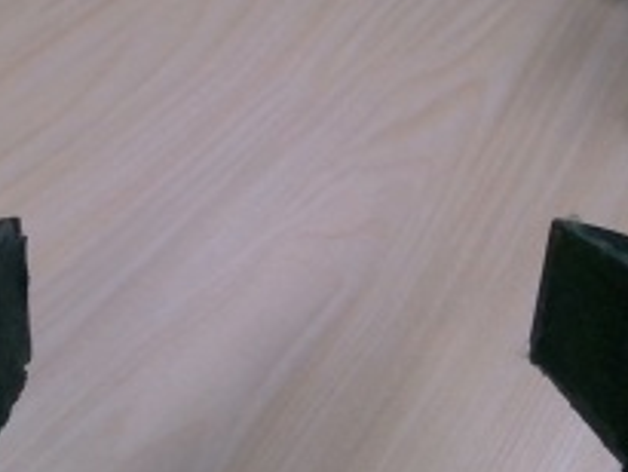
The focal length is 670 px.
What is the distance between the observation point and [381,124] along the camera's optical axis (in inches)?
11.37

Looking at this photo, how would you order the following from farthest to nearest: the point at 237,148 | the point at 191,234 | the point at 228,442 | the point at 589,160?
1. the point at 589,160
2. the point at 237,148
3. the point at 191,234
4. the point at 228,442

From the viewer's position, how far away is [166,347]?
221mm

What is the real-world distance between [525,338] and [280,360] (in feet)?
0.281

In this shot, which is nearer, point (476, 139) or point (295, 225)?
point (295, 225)

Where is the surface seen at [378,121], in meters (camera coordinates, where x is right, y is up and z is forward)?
(0.026, 0.049, 0.289)

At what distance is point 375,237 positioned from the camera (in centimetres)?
25.7

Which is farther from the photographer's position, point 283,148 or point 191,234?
point 283,148

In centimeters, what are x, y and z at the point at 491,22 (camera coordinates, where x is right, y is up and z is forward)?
(8.5, 10.4, 33.3)

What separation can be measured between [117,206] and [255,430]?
99 millimetres

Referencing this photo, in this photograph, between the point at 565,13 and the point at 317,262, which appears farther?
the point at 565,13

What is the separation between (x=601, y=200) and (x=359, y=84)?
0.359 feet

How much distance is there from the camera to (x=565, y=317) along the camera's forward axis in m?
0.095

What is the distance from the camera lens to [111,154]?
0.854ft

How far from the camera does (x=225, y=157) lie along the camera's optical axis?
0.267 meters

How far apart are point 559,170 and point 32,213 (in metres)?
0.212

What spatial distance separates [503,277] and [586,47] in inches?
5.63

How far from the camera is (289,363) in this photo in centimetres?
22.5

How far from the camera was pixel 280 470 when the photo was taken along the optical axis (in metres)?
0.207

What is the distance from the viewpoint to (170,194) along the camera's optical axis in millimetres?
254

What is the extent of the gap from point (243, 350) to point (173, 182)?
0.075 meters

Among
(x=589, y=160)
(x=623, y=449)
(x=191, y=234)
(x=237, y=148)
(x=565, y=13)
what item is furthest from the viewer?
(x=565, y=13)

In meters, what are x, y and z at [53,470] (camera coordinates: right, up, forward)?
(-0.079, -0.072, 0.195)
